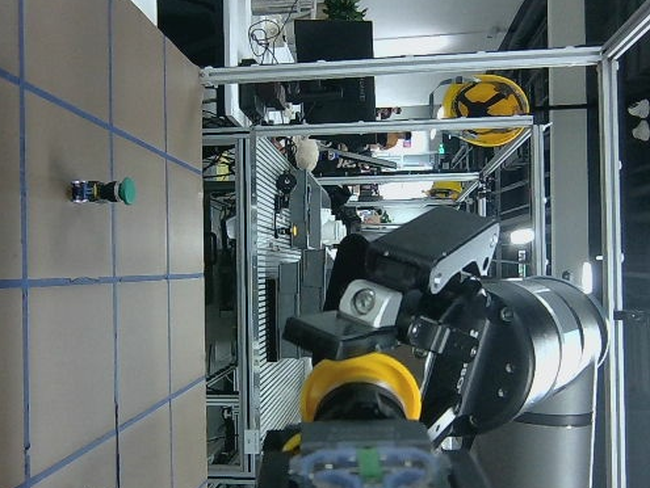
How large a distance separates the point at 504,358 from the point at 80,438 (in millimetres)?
741

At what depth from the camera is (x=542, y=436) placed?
0.379 m

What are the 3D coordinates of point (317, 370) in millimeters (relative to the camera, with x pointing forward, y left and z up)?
(198, 3, -42)

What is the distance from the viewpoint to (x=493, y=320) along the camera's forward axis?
0.899ft

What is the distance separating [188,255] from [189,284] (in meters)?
0.063

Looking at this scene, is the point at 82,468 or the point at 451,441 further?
the point at 82,468

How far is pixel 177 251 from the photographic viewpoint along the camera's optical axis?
1256mm

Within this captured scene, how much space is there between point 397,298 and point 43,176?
0.694m

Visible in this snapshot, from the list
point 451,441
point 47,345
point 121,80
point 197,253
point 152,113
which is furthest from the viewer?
point 197,253

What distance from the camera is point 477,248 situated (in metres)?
0.238

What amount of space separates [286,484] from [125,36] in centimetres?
103.8

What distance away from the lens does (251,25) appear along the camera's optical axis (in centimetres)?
222.9

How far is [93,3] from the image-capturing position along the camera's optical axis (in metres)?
0.924

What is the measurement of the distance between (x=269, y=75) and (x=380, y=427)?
1.382 metres

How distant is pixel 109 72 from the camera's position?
3.176 feet

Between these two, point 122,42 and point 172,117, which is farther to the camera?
point 172,117

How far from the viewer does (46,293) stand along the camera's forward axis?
77.0 cm

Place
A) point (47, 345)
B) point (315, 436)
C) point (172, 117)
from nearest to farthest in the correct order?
point (315, 436), point (47, 345), point (172, 117)

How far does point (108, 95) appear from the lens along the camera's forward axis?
3.167ft

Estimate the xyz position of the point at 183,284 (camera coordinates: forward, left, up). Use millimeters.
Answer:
(1287, 301, -85)

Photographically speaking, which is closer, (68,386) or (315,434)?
(315,434)

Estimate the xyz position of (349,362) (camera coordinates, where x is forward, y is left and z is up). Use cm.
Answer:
(19.2, -0.8, -3.8)

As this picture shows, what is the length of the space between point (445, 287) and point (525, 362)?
0.191 ft
